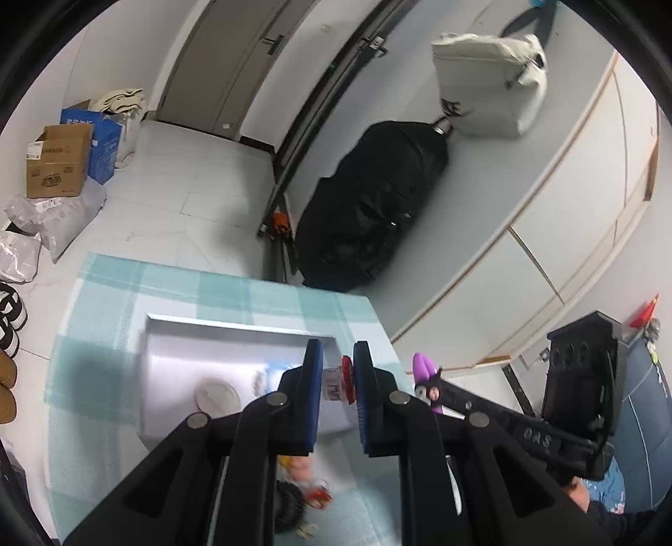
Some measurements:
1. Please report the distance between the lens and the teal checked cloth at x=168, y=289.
Approximately 257 millimetres
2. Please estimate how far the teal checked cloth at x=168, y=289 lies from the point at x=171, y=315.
Approximately 38 millimetres
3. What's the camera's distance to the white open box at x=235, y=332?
Approximately 210 millimetres
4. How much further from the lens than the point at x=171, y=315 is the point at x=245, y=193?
Approximately 1166 millimetres
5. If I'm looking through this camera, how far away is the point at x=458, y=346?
Approximately 794 millimetres
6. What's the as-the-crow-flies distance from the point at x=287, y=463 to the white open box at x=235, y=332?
Approximately 127 millimetres
